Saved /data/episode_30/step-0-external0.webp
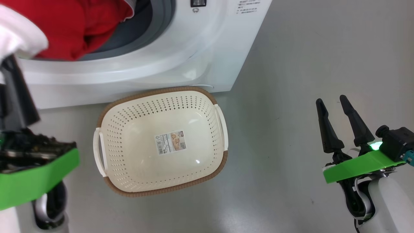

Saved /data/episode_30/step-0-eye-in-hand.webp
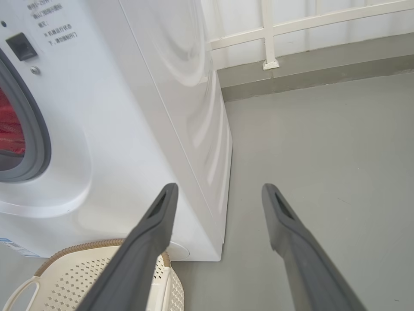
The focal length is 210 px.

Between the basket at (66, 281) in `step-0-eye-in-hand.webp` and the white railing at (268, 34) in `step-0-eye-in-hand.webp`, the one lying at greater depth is the white railing.
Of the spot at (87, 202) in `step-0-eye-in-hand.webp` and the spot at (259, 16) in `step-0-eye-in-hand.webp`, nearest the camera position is the spot at (87, 202) in `step-0-eye-in-hand.webp`.
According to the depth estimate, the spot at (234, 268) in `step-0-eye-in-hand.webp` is 41.7 centimetres from the camera.
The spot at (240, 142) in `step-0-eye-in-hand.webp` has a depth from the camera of 73.2 centimetres.
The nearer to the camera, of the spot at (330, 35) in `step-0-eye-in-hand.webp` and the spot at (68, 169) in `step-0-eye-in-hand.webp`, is the spot at (68, 169) in `step-0-eye-in-hand.webp`.
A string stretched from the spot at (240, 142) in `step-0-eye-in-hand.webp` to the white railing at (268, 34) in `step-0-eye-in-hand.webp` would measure 48.7 centimetres.
